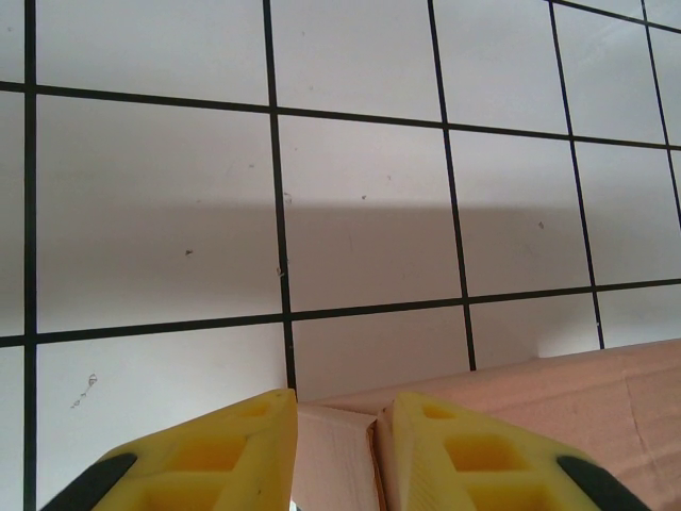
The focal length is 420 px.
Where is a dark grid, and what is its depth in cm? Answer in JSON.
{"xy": [29, 87], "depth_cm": 16.9}
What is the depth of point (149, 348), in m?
0.172
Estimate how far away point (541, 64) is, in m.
0.276
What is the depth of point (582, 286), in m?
0.263
